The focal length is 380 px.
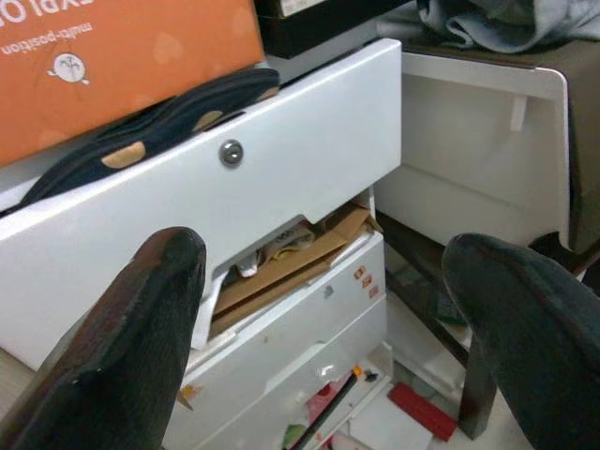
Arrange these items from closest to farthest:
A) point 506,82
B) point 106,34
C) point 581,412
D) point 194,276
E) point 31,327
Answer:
point 581,412 → point 194,276 → point 106,34 → point 31,327 → point 506,82

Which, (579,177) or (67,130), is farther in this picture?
(579,177)

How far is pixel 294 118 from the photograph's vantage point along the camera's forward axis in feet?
1.103

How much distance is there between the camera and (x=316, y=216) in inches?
16.52

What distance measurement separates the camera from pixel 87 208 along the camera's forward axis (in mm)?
258

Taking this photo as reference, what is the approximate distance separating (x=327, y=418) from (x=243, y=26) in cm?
74.3

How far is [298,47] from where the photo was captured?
12.14 inches

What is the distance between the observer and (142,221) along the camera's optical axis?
0.289 metres

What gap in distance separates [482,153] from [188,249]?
38.0cm

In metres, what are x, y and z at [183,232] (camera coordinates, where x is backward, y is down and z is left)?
(-0.092, 0.001, 0.028)

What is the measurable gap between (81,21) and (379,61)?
255 millimetres

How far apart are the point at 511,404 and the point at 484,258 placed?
3.0 cm

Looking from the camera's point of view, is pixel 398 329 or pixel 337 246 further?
pixel 398 329

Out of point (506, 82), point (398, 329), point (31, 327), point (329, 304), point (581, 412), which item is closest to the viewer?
point (581, 412)

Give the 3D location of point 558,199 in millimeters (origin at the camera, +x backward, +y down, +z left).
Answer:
(-353, -26, -241)

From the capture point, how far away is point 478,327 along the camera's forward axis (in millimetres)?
88

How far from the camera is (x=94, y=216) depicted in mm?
264

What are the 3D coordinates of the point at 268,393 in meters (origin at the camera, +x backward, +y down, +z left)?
(-0.590, 0.259, 0.050)

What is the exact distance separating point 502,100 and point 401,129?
0.131 metres

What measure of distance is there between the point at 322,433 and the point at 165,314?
82.8cm

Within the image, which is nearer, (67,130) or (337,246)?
(67,130)

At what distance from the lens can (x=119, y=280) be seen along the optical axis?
0.232 feet

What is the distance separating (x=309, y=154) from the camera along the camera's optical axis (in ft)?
1.205
